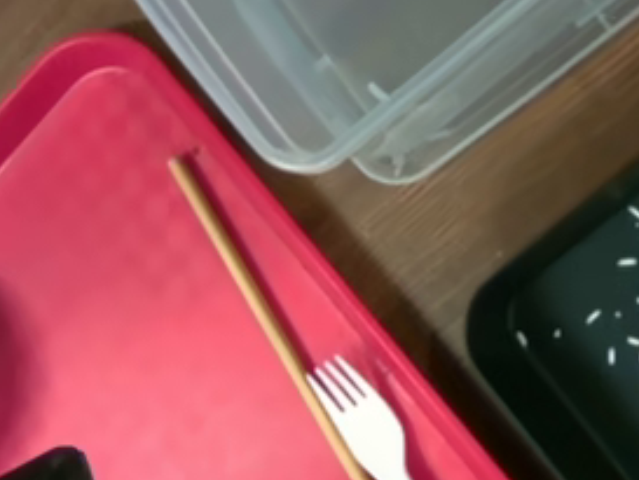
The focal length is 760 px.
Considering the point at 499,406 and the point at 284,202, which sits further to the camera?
the point at 284,202

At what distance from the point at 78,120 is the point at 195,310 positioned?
0.376ft

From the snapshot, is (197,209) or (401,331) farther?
(197,209)

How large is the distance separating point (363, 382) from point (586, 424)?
0.10m

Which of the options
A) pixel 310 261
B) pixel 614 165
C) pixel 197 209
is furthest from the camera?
pixel 197 209

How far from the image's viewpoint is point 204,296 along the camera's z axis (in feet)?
1.24

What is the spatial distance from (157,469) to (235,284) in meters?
0.10

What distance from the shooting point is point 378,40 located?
0.34 metres

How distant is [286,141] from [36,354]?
0.24 metres

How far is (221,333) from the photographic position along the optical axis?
373 mm

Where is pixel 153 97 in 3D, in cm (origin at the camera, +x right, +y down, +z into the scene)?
(-7.8, -7.0, 38.6)

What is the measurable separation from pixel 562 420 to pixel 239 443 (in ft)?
0.50

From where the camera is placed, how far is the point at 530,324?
31.1 cm

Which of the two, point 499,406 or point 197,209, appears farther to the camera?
point 197,209

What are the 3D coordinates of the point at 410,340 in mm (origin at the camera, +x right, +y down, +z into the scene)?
(41, 44, 336)

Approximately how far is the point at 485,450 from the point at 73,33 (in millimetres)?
289

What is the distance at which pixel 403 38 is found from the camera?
331 mm

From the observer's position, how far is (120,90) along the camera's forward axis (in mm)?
394

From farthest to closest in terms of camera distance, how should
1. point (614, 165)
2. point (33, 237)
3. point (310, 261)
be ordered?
point (33, 237) > point (310, 261) > point (614, 165)

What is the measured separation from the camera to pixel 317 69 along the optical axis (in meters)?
0.34

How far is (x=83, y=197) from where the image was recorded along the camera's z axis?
405 millimetres

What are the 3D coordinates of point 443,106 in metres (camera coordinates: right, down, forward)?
(0.046, -0.049, 0.274)

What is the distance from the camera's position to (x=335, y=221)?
35.0cm
